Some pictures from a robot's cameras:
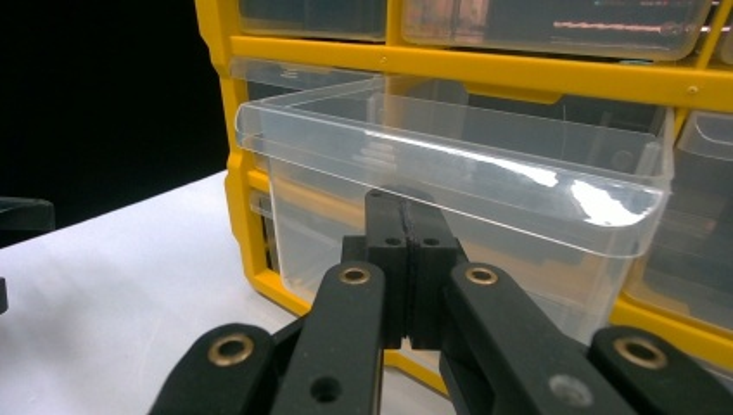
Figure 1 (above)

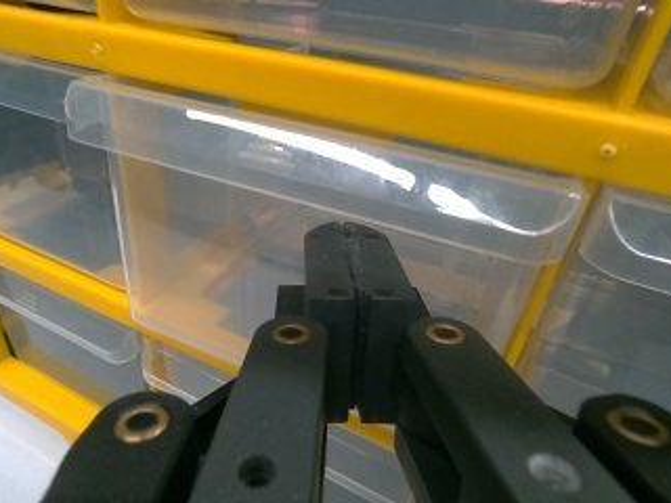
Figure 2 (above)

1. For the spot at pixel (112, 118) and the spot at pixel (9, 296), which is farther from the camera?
the spot at pixel (9, 296)
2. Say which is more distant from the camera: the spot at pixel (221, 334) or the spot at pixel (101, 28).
the spot at pixel (221, 334)
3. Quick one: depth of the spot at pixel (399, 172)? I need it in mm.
about 98 millimetres
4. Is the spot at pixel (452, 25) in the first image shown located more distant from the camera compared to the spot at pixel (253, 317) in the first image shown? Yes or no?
no
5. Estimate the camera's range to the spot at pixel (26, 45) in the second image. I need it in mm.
about 126 millimetres
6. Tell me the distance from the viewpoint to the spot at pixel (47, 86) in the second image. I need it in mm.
about 126 millimetres
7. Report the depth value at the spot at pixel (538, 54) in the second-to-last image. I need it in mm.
about 152 millimetres
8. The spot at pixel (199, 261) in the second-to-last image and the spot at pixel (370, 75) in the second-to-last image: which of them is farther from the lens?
the spot at pixel (199, 261) in the second-to-last image
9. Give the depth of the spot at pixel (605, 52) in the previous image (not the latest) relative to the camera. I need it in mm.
about 135 millimetres
